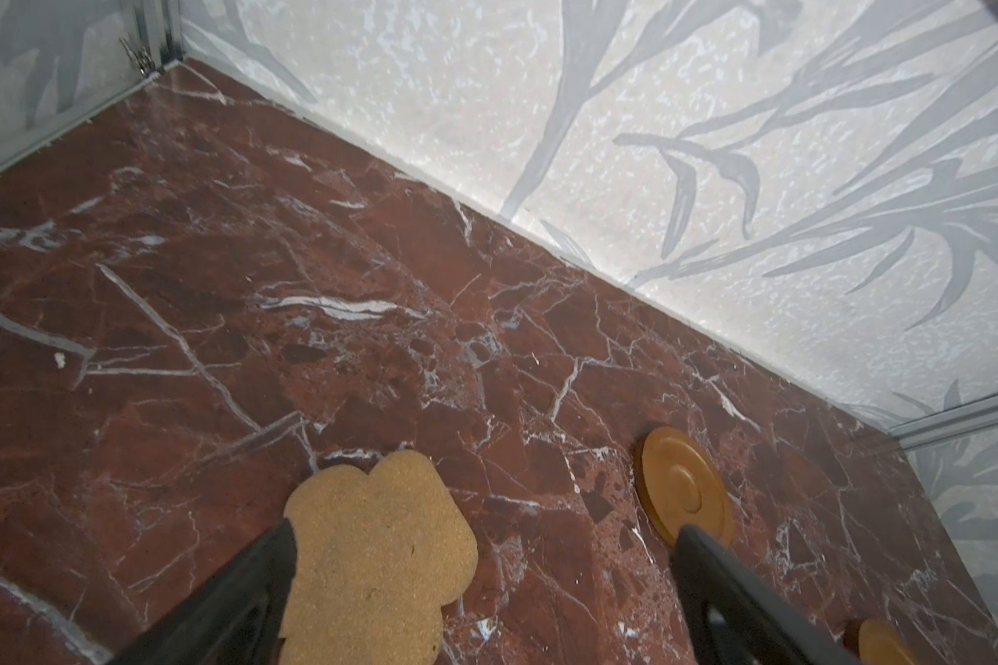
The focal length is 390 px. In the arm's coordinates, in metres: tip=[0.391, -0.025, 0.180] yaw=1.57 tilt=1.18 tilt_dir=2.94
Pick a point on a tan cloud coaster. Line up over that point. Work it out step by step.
Tan cloud coaster: at (385, 541)
Spot straight below the gripper: (341, 612)
Error right in the image ≈ 0.019 m
Error up in the image ≈ 0.033 m
Image right, in the arm's axes = (cos(yaw), sin(yaw)) = (cos(1.57), sin(1.57)) = (0.001, 1.000)
Image up, in the arm's axes = (-sin(yaw), cos(yaw)) = (-1.000, 0.001)
Move = error right × image right + error up × image up = 0.019 × (0.001, 1.000) + 0.033 × (-1.000, 0.001) = (-0.033, 0.019) m
New position = tip + move = (0.391, -0.025) + (-0.033, 0.019) = (0.358, -0.006) m
Length of the move = √((-0.033)² + 0.019²) = 0.038 m
Lined up before moving (within 0.02 m)? 0.038 ≥ 0.02, so no
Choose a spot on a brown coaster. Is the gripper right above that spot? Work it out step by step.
Brown coaster: at (683, 495)
Spot straight below the gripper: (341, 612)
Error right in the image ≈ 0.291 m
Error up in the image ≈ 0.091 m
Image right, in the arm's axes = (cos(yaw), sin(yaw)) = (cos(1.57), sin(1.57)) = (0.001, 1.000)
Image up, in the arm's axes = (-sin(yaw), cos(yaw)) = (-1.000, 0.001)
Move = error right × image right + error up × image up = 0.291 × (0.001, 1.000) + 0.091 × (-1.000, 0.001) = (-0.091, 0.291) m
New position = tip + move = (0.391, -0.025) + (-0.091, 0.291) = (0.300, 0.266) m
Length of the move = √((-0.091)² + 0.291²) = 0.305 m
Lined up (within 0.02 m)? 0.305 ≥ 0.02, so no
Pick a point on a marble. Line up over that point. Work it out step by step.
Marble: at (219, 311)
Spot straight below the gripper: (341, 612)
Error right in the image ≈ -0.113 m
Error up in the image ≈ 0.155 m
Image right, in the arm's axes = (cos(yaw), sin(yaw)) = (cos(1.57), sin(1.57)) = (0.001, 1.000)
Image up, in the arm's axes = (-sin(yaw), cos(yaw)) = (-1.000, 0.001)
Move = error right × image right + error up × image up = -0.113 × (0.001, 1.000) + 0.155 × (-1.000, 0.001) = (-0.155, -0.113) m
New position = tip + move = (0.391, -0.025) + (-0.155, -0.113) = (0.236, -0.138) m
Length of the move = √((-0.155)² + (-0.113)²) = 0.192 m
Lined up before moving (within 0.02 m)? 0.192 ≥ 0.02, so no
